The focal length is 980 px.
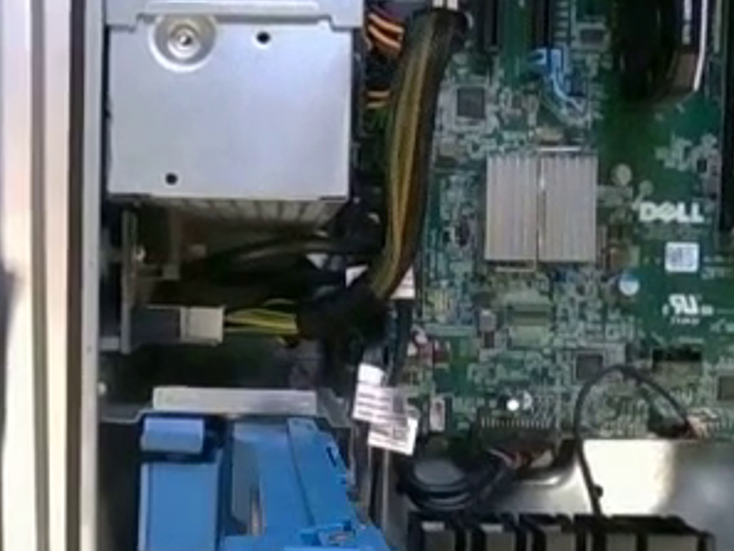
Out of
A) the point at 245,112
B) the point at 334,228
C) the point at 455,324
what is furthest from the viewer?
the point at 455,324

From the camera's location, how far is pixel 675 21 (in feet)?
1.136

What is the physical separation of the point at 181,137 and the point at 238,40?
1.13 inches

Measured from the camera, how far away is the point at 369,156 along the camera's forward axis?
39.9 centimetres

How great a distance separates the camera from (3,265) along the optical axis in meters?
0.412

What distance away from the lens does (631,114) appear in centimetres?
41.6

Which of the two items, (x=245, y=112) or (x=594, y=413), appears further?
(x=594, y=413)

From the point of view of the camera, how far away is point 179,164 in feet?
0.827

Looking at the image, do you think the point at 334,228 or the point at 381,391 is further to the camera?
the point at 334,228

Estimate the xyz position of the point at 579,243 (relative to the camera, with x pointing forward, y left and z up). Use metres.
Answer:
(0.404, -0.084, 0.012)

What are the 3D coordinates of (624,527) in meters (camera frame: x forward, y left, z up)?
(0.350, -0.090, -0.089)

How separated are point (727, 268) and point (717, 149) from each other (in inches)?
1.91

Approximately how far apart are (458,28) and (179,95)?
120mm

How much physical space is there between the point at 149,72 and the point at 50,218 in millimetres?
184

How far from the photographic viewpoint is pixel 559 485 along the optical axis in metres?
0.425

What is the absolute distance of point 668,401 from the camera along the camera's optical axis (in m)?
0.406

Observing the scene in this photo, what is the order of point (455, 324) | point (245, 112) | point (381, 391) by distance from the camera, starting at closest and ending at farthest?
1. point (245, 112)
2. point (381, 391)
3. point (455, 324)

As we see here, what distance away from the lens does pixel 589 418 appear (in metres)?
0.413

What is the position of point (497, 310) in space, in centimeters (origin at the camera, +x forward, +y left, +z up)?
(41.0, -5.3, -1.5)

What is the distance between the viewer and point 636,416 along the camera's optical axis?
416 millimetres

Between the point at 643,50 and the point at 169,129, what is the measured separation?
19.7 cm

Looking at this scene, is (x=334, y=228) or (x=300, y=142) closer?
(x=300, y=142)

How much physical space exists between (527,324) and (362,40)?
0.176 m
